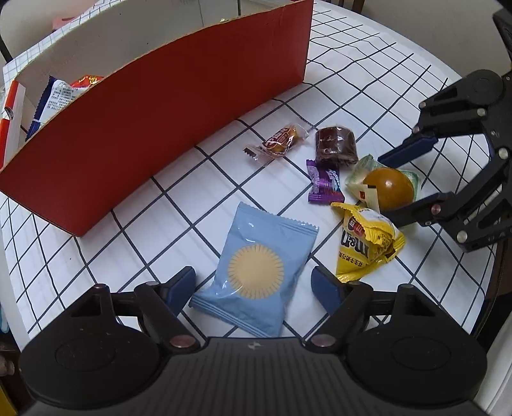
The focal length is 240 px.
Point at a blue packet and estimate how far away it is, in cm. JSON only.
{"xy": [256, 272], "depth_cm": 15.2}
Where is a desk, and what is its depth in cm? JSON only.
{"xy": [368, 64], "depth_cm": 26.0}
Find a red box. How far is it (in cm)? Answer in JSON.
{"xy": [166, 106], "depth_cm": 14.7}
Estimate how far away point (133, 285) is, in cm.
16.1
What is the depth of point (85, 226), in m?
0.173
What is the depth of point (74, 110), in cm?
9.6
